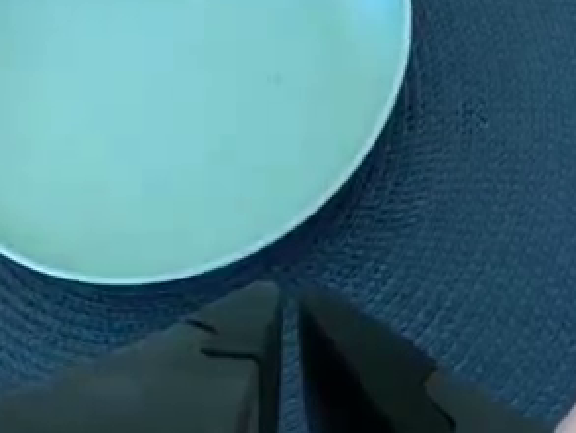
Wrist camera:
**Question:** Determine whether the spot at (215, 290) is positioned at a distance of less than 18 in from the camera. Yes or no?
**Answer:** Yes.

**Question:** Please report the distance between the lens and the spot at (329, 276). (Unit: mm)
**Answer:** 235

